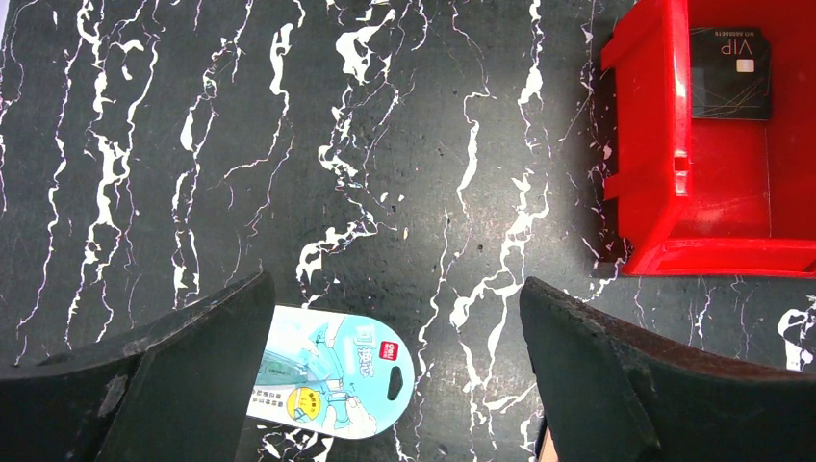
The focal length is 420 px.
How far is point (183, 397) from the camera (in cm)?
8.9
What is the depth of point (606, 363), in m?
0.087
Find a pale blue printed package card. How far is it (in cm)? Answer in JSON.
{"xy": [332, 371], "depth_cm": 27.4}
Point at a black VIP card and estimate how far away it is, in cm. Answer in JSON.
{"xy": [729, 72], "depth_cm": 27.1}
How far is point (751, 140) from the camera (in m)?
0.274
